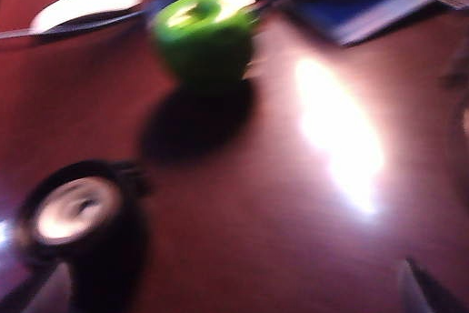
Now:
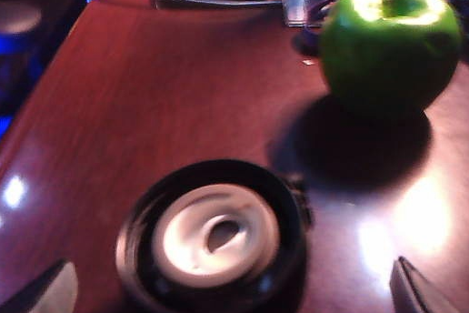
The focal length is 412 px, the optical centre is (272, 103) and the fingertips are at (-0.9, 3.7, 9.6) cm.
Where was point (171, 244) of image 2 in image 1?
[47, 225]
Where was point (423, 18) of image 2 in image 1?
[214, 20]
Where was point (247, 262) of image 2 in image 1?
[94, 222]
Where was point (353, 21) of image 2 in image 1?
[164, 33]
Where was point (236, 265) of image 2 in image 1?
[88, 225]
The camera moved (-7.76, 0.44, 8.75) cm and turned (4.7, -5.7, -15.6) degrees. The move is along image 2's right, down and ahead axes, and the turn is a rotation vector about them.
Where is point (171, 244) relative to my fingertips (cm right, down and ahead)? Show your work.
Match in image 1: (47, 225)
Lens distortion: small
Corrected for the turn = (47, 225) rotated by (-4.7, 5.7, 15.6) degrees = (65, 197)
Parallax in x = 65 - 171 = -106 px
Pixels from centre = 65 - 272 = -207 px
Depth = (focal length × move right - pixels from centre × move ahead) / parallax = (412 × (-7.76) - (-207) × 8.75) / (-106) = (-3197.12 - (-1811.25)) / (-106) = -1385.87 / (-106) = 13.1 cm
Right of the camera = (x - centre x) × depth / focal length = (171 - 272) × 13.1 / 412 = -3.2 cm
Down from the camera = (y - centre y) × depth / focal length = (244 - 103) × 13.1 / 412 = 4.5 cm
Offset = (right, down, depth) - fingertips = (-3.2, 4.5, 13.1) - (-0.9, 3.7, 9.6) = (-2.3, 0.8, 3.5) cm
Between the fingers? no
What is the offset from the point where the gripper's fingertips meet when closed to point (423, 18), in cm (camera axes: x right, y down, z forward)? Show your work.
Match in image 1: (214, 20)
Lens distortion: small
Corrected for the turn = (214, 20) rotated by (-4.7, 5.7, 15.6) degrees = (275, 48)
Parallax in x = 275 - 423 = -148 px
Pixels from centre = 275 - 272 = 3 px
Depth = (focal length × move right - pixels from centre × move ahead) / parallax = (412 × (-7.76) - 3 × 8.75) / (-148) = (-3197.12 - 26.25) / (-148) = -3223.37 / (-148) = 21.8 cm
Right of the camera = (x - centre x) × depth / focal length = (423 - 272) × 21.8 / 412 = 8.0 cm
Down from the camera = (y - centre y) × depth / focal length = (18 - 103) × 21.8 / 412 = -4.5 cm
Offset = (right, down, depth) - fingertips = (8.0, -4.5, 21.8) - (-0.9, 3.7, 9.6) = (8.9, -8.2, 12.2) cm
Between the fingers? no
